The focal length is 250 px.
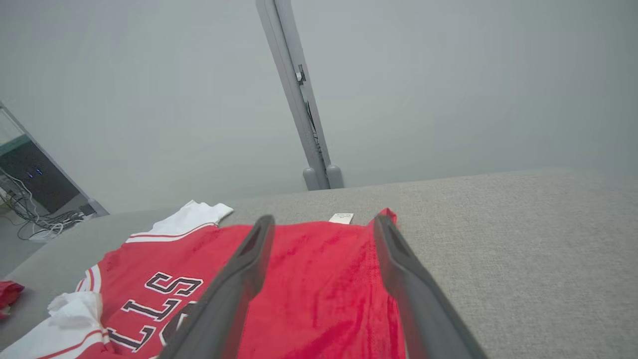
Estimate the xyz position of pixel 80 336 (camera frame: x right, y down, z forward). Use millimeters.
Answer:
(-231, 133, 226)

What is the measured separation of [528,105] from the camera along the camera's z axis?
1.604 feet

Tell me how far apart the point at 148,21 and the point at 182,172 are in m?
0.41

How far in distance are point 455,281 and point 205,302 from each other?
0.694 feet

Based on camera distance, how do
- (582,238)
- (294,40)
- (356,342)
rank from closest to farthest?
1. (356,342)
2. (582,238)
3. (294,40)

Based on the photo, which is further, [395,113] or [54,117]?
[54,117]

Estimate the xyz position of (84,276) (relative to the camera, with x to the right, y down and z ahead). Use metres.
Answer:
(-0.339, 0.111, 0.344)

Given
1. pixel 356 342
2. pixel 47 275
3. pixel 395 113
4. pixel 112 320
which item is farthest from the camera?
pixel 395 113

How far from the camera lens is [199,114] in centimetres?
65.0

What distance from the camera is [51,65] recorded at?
24.78 inches

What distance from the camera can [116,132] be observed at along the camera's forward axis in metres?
0.74

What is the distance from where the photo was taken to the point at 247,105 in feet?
2.00

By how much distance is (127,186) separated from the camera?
2.893 feet

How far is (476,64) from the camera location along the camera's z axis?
466 mm

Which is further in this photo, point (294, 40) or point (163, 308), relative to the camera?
point (294, 40)

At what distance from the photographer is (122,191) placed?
90.4cm

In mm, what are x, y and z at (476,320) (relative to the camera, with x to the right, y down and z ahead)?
(118, 91, 182)

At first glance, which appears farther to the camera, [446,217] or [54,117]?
[54,117]

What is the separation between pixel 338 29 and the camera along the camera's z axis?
0.48 meters

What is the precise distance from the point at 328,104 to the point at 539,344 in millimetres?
536

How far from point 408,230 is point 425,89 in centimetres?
37.9

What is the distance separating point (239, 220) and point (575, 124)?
27.07 inches

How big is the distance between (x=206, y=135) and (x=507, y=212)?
699 mm
